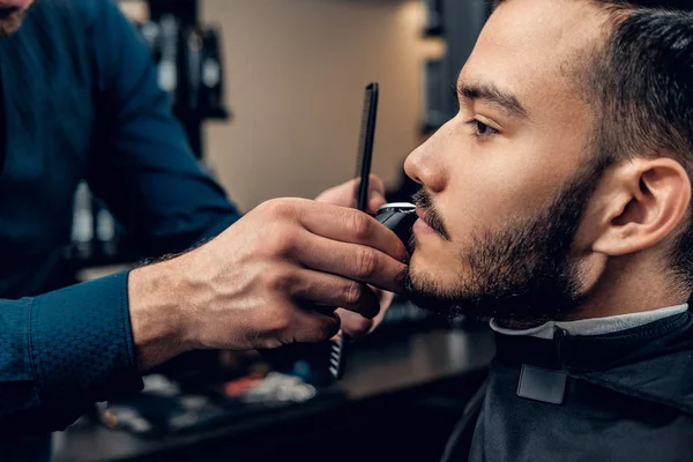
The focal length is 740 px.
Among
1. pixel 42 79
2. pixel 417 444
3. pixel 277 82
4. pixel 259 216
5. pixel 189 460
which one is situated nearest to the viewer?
pixel 259 216

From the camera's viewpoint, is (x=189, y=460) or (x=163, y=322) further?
(x=189, y=460)

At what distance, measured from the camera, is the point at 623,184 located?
1.12 meters

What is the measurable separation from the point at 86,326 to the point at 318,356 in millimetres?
1785

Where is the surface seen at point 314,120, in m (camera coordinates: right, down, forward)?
(-0.17, -0.60, 4.00)

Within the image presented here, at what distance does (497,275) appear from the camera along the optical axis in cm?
118

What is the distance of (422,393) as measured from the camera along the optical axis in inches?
109

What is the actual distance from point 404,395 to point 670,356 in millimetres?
1674

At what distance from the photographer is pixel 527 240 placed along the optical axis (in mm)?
1161

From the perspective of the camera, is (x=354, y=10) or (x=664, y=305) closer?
(x=664, y=305)

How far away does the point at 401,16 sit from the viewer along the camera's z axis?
14.2ft

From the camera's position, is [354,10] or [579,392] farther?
[354,10]

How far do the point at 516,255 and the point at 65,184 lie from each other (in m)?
0.98

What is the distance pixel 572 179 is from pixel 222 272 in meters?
0.54

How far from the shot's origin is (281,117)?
3.86 meters

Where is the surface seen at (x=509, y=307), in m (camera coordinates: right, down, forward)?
(0.26, 0.12, 1.19)

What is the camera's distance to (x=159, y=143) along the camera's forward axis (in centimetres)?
172

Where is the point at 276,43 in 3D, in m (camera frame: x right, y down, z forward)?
(-0.36, -0.96, 3.80)

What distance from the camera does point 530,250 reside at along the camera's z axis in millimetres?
1160

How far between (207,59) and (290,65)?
104 cm

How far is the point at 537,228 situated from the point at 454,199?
5.4 inches

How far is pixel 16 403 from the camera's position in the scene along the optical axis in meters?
1.12

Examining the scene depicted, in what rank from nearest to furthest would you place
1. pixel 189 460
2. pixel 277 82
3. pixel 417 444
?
pixel 189 460, pixel 417 444, pixel 277 82
